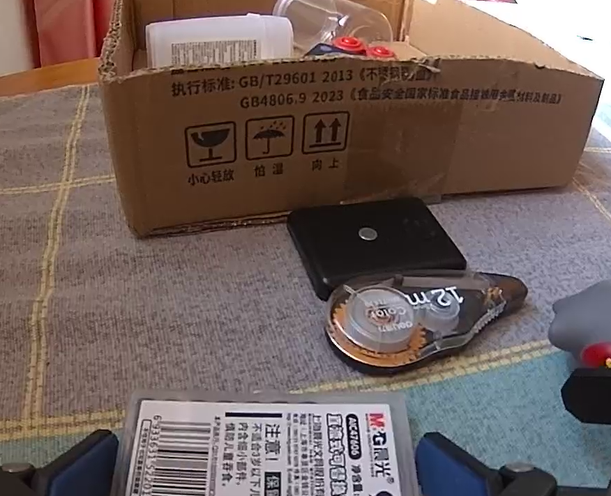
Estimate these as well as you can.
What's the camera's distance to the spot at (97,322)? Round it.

18 cm

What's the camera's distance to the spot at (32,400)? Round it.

16 cm

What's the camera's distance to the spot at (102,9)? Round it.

75 cm

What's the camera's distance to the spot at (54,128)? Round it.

30 cm

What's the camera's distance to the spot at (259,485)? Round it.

13 cm

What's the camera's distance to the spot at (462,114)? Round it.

23 cm

